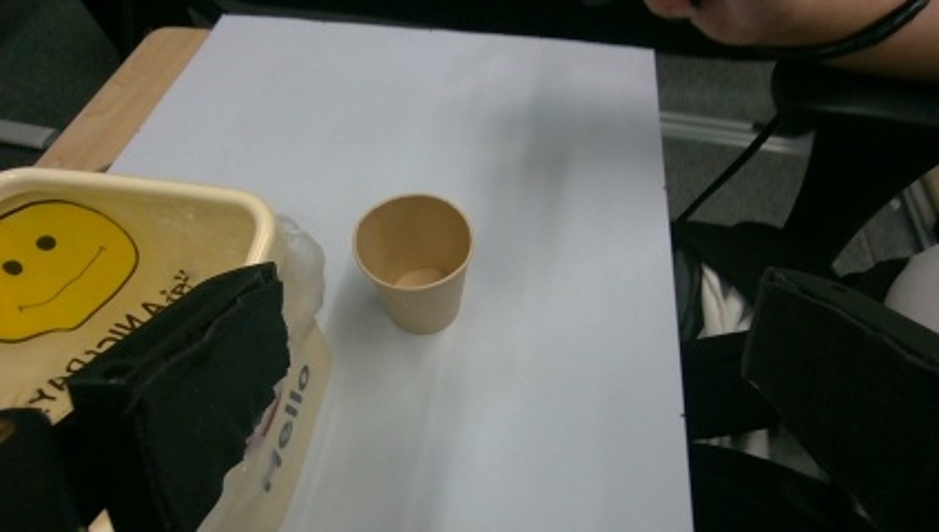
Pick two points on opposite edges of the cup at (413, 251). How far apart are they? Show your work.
Physical size ~ 9.2 cm
Endpoints: (413, 196), (413, 331)
Apparent size = 331 - 196 = 135 px
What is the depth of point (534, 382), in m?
0.329
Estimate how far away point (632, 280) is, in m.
0.372
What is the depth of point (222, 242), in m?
0.258
